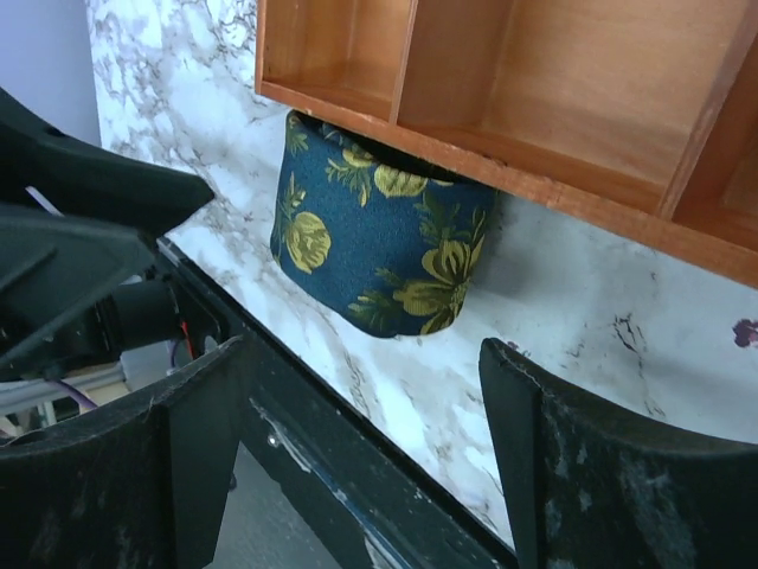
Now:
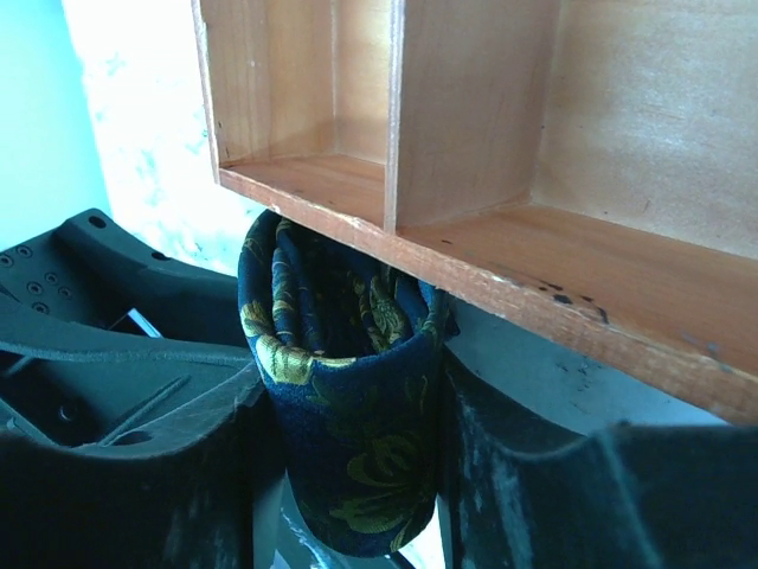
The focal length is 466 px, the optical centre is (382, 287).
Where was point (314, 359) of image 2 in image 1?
moved
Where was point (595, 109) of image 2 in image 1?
[526, 69]
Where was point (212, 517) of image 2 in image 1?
on the gripper
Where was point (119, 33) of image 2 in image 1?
out of view
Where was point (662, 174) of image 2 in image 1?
[559, 113]
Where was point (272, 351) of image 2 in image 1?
moved
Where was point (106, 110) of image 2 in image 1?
[109, 33]
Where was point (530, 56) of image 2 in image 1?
[490, 28]
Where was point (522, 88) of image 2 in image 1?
[483, 48]
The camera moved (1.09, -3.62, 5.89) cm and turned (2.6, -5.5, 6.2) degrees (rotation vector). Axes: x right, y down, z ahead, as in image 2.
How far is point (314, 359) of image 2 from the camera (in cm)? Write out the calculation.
Match in image 1: it moved, so can't triangulate
Depth ≈ 8.9 cm
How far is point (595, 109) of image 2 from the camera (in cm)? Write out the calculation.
Match in image 1: (526, 69)
Lens distortion: small
Without the rotation = (526, 69) rotated by (-2.6, 5.5, -6.2) degrees = (549, 71)
Disparity in x = 549 − 595 = -46 px
Pixels from centre = 549 − 382 = 167 px
Depth = (focal length × move right − pixels from centre × move ahead) / disparity = (466 × 1.09 − 167 × 5.89) / (-46) = (507.94 − 983.63) / (-46) = -475.69 / (-46) = 10.3 cm
